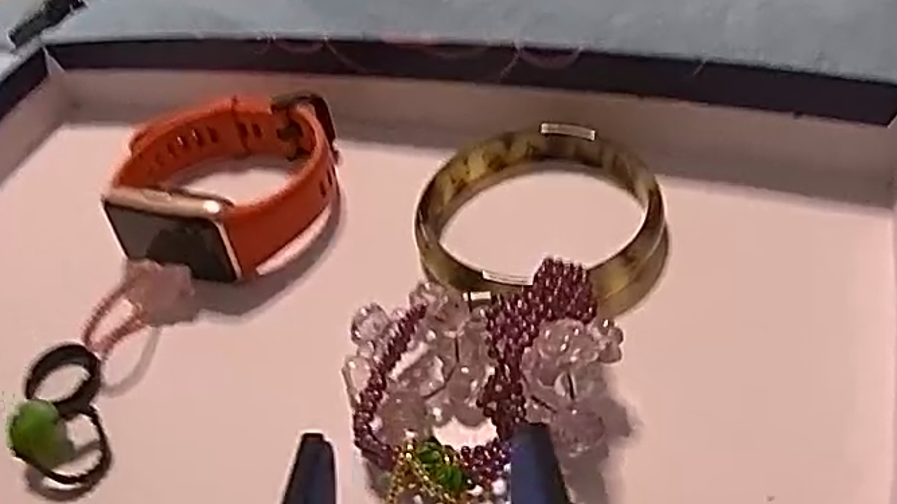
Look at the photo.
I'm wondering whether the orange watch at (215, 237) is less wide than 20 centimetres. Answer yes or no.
Yes
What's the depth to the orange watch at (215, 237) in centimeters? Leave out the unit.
20.1
